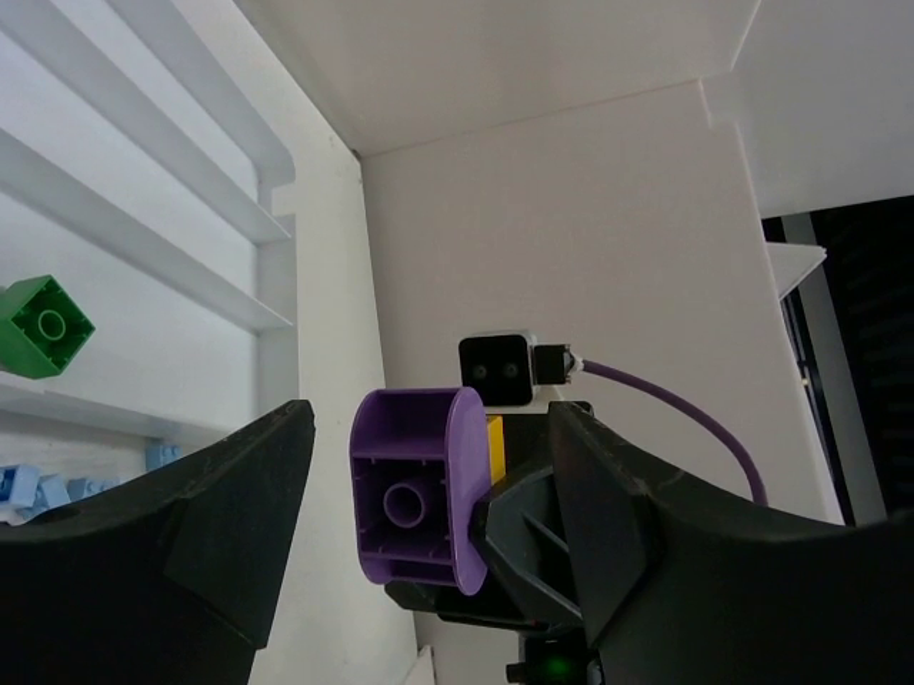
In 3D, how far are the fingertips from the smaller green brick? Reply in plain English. The gap from the gripper tips to the smaller green brick is around 199 millimetres.
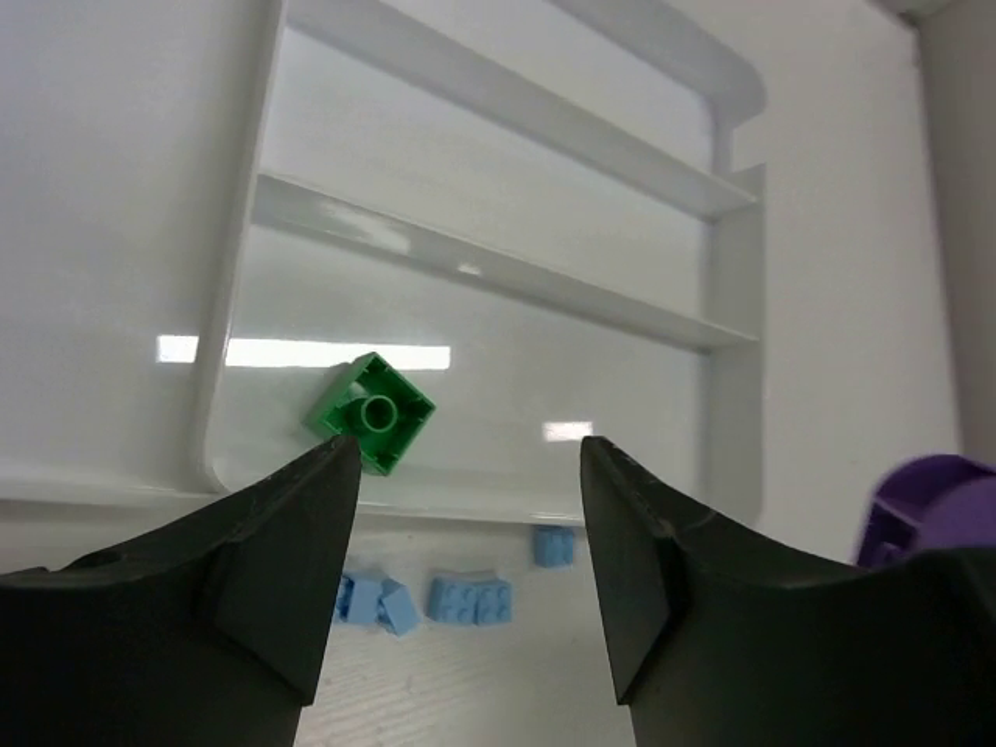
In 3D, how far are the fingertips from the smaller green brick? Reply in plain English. The gap from the gripper tips to the smaller green brick is around 79 millimetres.
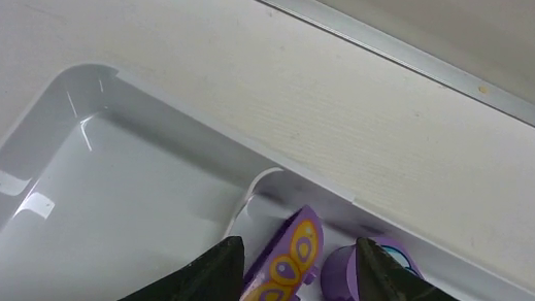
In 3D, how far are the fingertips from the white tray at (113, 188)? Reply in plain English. The gap from the gripper tips to the white tray is around 103 millimetres.
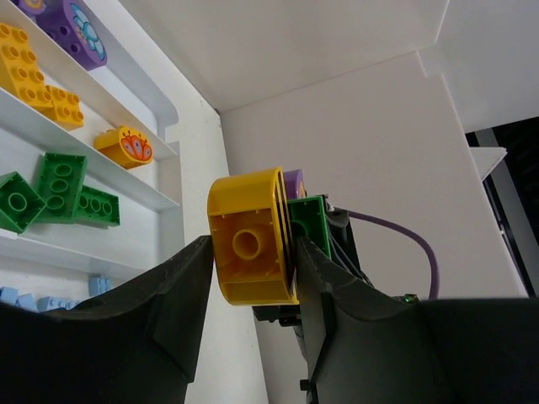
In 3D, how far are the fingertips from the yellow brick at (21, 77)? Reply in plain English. The gap from the gripper tips to the yellow brick at (21, 77) is around 240 millimetres.
